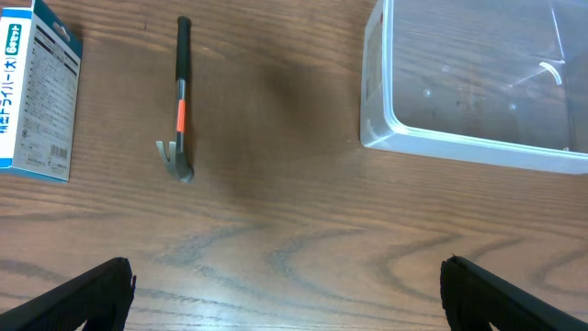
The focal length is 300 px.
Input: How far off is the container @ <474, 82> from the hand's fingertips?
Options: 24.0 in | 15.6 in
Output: 15.6 in
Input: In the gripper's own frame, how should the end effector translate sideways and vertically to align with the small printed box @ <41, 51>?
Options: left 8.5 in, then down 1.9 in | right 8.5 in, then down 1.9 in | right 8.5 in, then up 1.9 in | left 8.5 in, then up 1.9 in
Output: left 8.5 in, then up 1.9 in
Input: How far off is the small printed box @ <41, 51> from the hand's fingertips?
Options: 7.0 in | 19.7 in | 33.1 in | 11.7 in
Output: 11.7 in
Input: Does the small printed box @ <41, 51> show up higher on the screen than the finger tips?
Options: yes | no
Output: yes
